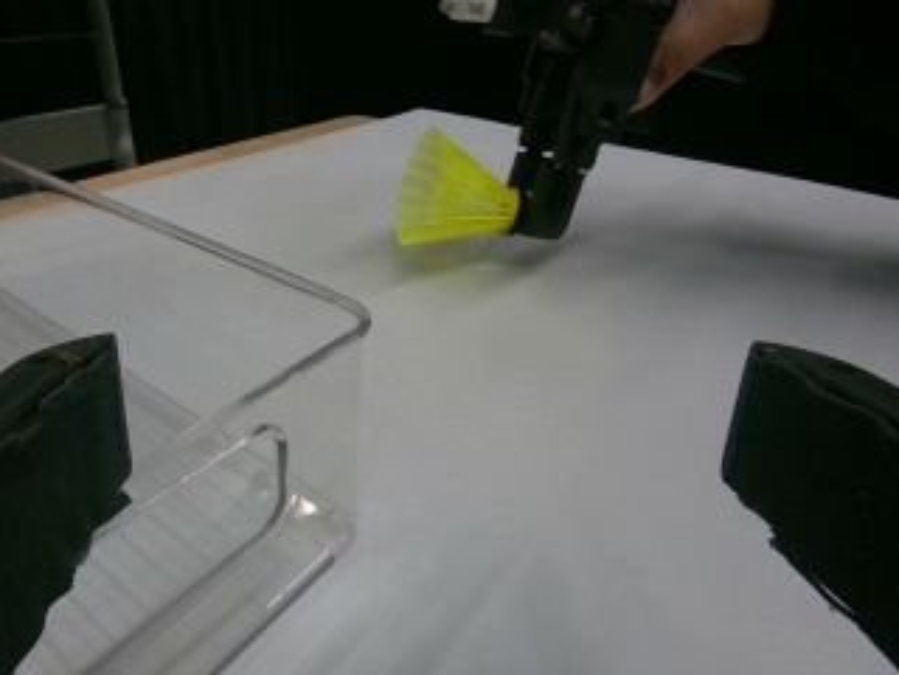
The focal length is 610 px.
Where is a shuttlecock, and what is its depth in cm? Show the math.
Pixel: (456, 203)
Edge pixels: (403, 185), (507, 185)
Span in pixels = 507 - 403 = 104 px
True span ≈ 5.7 cm
Distance = focal length · true span / span in pixels = 610 · 5.7 / 104 = 33.4 cm
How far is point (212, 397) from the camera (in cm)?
22.0
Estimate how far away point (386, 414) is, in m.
0.24
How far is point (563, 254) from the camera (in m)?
0.38
